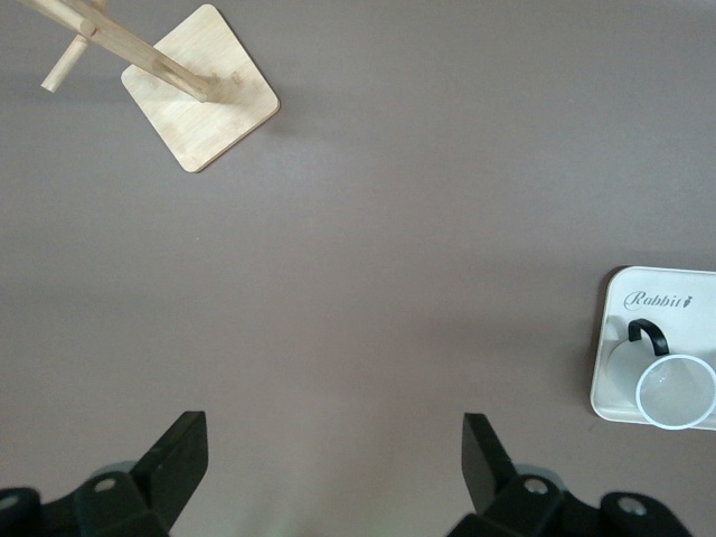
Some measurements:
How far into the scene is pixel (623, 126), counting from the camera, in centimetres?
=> 55.5
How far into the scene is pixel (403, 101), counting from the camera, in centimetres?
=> 56.8
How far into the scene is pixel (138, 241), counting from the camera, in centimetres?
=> 62.2
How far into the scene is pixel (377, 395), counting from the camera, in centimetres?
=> 63.3
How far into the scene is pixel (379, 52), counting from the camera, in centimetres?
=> 56.1
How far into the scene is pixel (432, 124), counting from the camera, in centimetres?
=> 57.0
